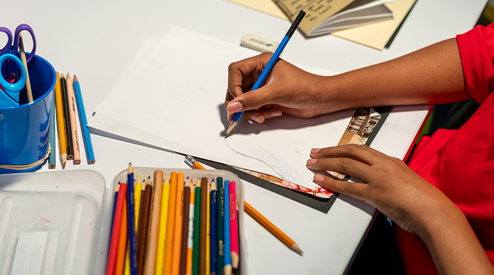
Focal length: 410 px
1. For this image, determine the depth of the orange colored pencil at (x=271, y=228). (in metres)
0.473 m
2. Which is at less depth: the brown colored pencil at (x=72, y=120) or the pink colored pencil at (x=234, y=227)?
The pink colored pencil
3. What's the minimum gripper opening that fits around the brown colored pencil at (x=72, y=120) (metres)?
0.008 m
